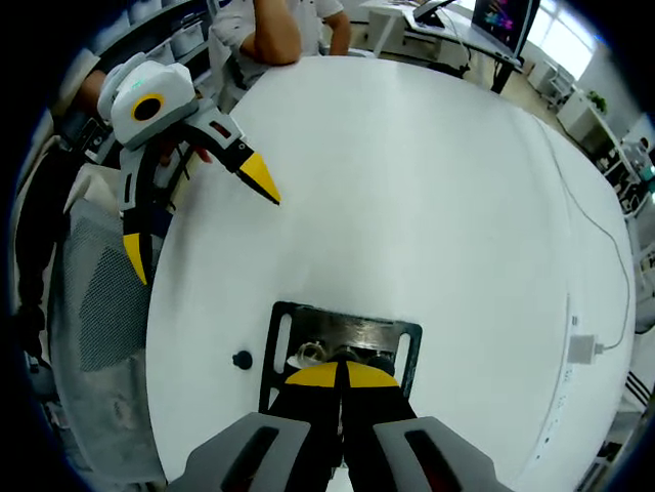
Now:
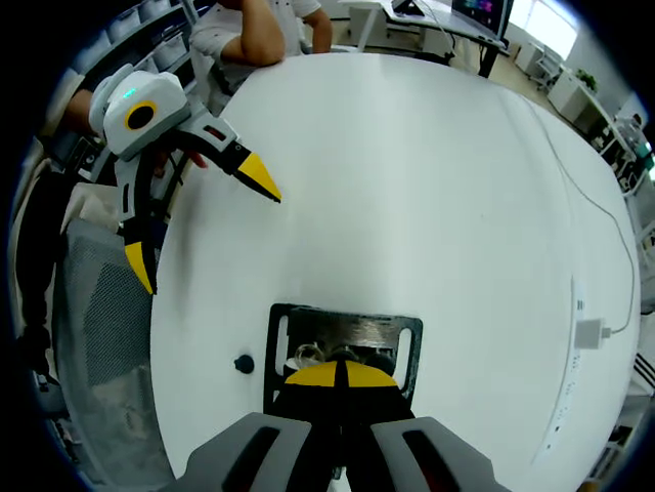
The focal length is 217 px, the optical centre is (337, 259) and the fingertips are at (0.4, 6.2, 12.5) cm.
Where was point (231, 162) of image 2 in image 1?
[234, 160]
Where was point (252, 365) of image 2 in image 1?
[250, 361]
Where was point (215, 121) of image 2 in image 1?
[222, 117]
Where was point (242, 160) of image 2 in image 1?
[244, 159]
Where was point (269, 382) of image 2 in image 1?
[266, 380]
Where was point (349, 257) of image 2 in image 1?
[350, 260]
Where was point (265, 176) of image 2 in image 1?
[266, 177]
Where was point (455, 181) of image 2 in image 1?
[460, 193]
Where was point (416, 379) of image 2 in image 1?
[412, 384]
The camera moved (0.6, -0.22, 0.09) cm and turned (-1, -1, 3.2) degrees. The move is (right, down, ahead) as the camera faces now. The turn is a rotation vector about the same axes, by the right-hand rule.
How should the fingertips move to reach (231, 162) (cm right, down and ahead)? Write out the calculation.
Match in image 1: (234, 160)
Lens distortion: too large to triangulate
Depth ≈ 15.2 cm
Right of the camera ≈ -8.8 cm
Down from the camera ≈ -8.1 cm
From the fingertips = (right, down, depth) − fingertips = (-8.8, -8.1, 15.2) − (0.4, 6.2, 12.5) = (-9.2, -14.3, 2.7) cm
Between the fingers? no
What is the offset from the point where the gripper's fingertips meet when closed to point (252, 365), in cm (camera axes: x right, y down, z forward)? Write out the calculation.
Match in image 1: (250, 361)
Lens distortion: too large to triangulate
Depth ≈ 17.4 cm
Right of the camera ≈ -8.0 cm
Down from the camera ≈ 9.8 cm
From the fingertips = (right, down, depth) − fingertips = (-8.0, 9.8, 17.4) − (0.4, 6.2, 12.5) = (-8.4, 3.6, 4.9) cm
Between the fingers? no
